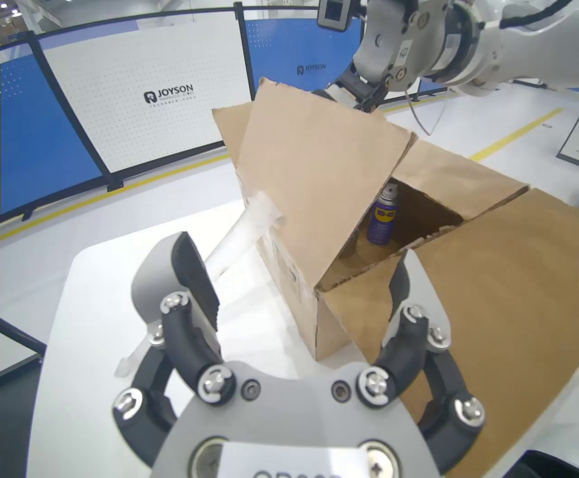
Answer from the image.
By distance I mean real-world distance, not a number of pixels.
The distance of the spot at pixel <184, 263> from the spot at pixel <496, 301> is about 210 mm.
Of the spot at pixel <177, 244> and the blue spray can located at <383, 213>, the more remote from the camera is the blue spray can located at <383, 213>.
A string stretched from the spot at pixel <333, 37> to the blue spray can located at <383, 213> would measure 2666 mm.
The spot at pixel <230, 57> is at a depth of 1805 mm.
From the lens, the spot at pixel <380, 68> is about 168 mm away.
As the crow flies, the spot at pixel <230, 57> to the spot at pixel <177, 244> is 2384 mm.
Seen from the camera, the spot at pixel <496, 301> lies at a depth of 151 mm.
